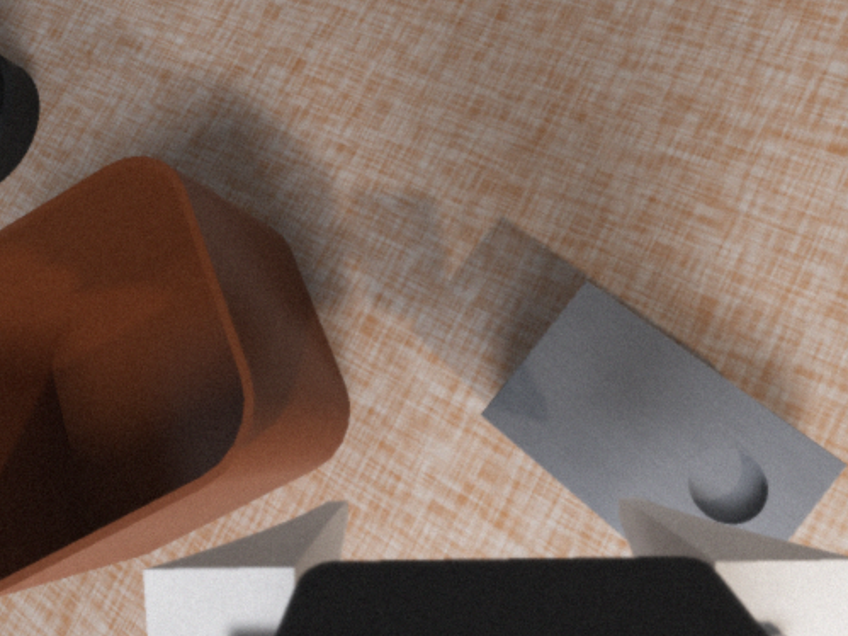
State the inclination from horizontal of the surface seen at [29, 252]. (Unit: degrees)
90 deg

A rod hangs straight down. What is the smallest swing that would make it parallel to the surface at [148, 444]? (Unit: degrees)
90 deg

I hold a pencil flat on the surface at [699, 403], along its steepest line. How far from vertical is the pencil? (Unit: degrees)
90 deg

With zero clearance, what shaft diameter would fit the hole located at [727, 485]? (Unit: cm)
2 cm

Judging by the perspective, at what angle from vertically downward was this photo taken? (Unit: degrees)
19 deg

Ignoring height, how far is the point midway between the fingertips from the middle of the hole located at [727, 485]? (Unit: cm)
7 cm

